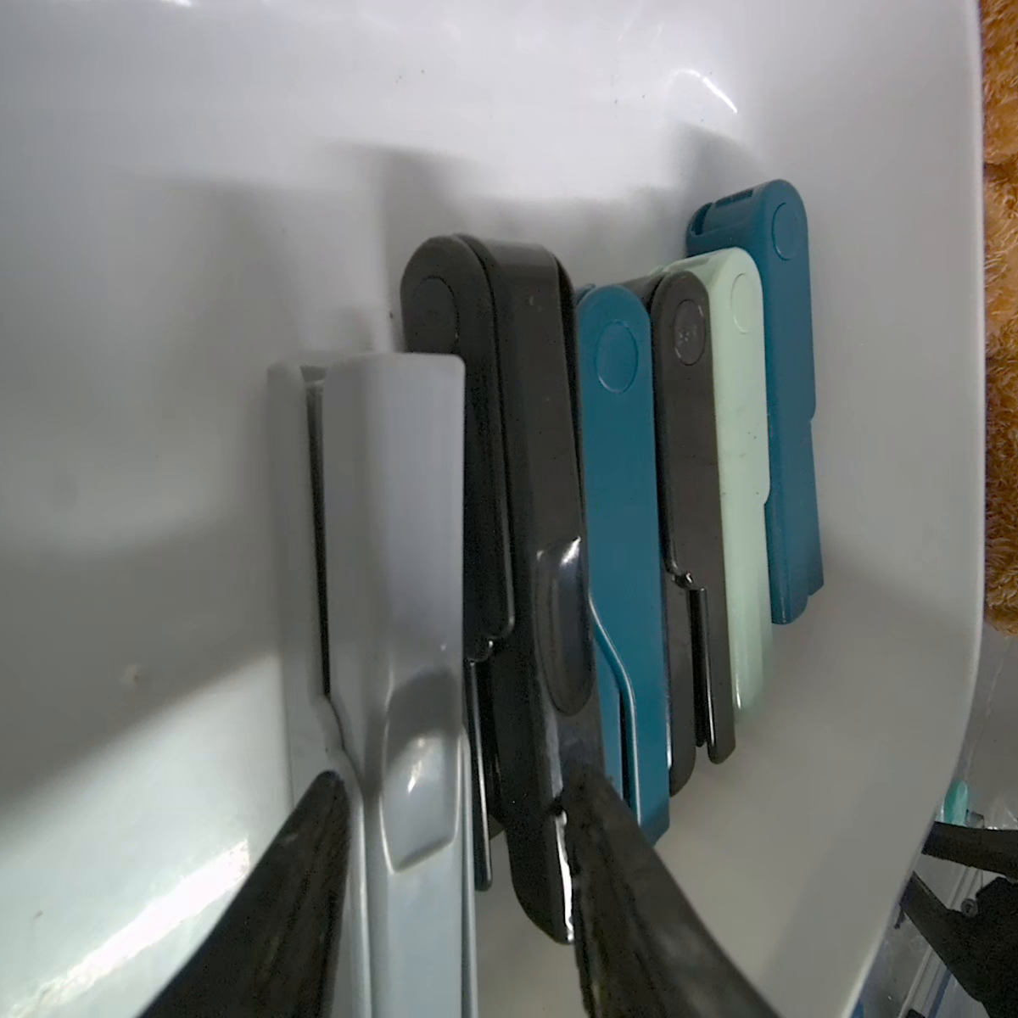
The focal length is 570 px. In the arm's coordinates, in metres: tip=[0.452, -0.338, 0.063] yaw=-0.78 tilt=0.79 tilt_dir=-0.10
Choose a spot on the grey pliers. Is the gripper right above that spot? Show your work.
Grey pliers: at (394, 546)
Where the gripper would land: (453, 805)
Gap right in the picture ≈ -0.012 m
Gap up in the picture ≈ 0.042 m
Picture right, in the arm's axes = (cos(yaw), sin(yaw)) = (cos(-0.78), sin(-0.78)) = (0.711, -0.703)
Picture up, in the arm's axes = (-sin(yaw), cos(yaw)) = (0.703, 0.711)
Move = gap right × picture right + gap up × picture up = -0.012 × (0.711, -0.703) + 0.042 × (0.703, 0.711) = (0.021, 0.038) m
New position = tip + move = (0.452, -0.338) + (0.021, 0.038) = (0.473, -0.300) m
Distance to move = √(0.021² + 0.038²) = 0.043 m
Lined up (within 0.02 m)? 0.043 ≥ 0.02, so no
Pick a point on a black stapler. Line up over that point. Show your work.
Black stapler: at (528, 397)
Where the gripper would land: (453, 805)
Gap right in the picture ≈ 0.018 m
Gap up in the picture ≈ 0.066 m
Picture right, in the arm's axes = (cos(yaw), sin(yaw)) = (cos(-0.78), sin(-0.78)) = (0.711, -0.703)
Picture up, in the arm's axes = (-sin(yaw), cos(yaw)) = (0.703, 0.711)
Move = gap right × picture right + gap up × picture up = 0.018 × (0.711, -0.703) + 0.066 × (0.703, 0.711) = (0.059, 0.034) m
New position = tip + move = (0.452, -0.338) + (0.059, 0.034) = (0.511, -0.304) m
Distance to move = √(0.059² + 0.034²) = 0.068 m
Lined up already (within 0.02 m)? 0.068 ≥ 0.02, so no
